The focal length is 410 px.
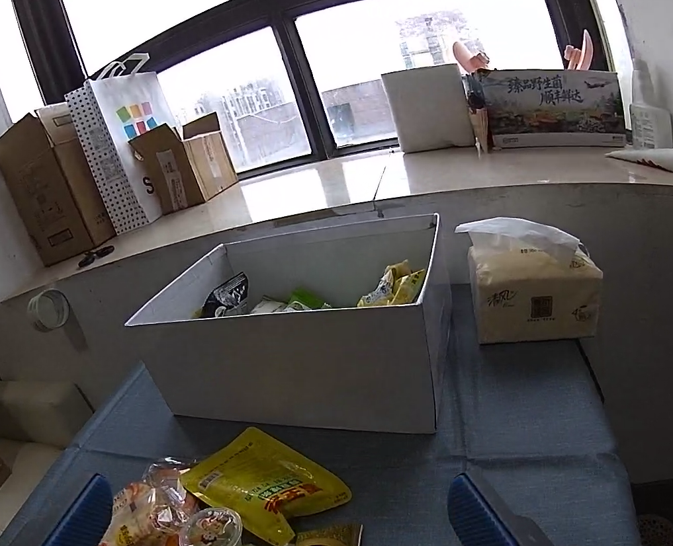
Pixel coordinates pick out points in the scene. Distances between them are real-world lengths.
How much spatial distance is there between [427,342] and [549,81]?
2.194 ft

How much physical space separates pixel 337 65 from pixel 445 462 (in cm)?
98.6

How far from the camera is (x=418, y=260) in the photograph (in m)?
0.464

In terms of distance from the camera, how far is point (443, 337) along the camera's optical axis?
38.0 cm

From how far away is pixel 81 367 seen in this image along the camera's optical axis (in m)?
0.779

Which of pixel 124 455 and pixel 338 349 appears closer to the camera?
pixel 338 349

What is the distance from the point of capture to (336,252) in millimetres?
492

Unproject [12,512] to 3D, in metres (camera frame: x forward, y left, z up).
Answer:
(0.556, 0.700, -0.491)

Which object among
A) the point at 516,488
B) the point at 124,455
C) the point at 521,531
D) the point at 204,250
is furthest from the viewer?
the point at 204,250

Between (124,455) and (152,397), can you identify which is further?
(152,397)

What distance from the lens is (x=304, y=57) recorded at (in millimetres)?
964

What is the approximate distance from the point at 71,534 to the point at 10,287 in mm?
1060

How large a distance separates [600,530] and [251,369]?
1.000 ft

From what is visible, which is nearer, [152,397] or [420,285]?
[420,285]

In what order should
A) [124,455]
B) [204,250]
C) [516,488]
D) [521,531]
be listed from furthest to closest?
[204,250] > [124,455] > [516,488] > [521,531]

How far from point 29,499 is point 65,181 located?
739mm

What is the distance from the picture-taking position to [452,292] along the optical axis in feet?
1.705

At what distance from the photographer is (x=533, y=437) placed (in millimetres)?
279

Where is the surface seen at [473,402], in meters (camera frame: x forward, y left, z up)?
(0.331, -0.123, -0.108)

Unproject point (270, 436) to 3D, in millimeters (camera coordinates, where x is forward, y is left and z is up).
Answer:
(334, 57, -144)

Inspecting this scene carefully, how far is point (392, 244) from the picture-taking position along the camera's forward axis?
46.8 cm

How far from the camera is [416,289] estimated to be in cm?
36.5

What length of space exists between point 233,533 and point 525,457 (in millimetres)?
222
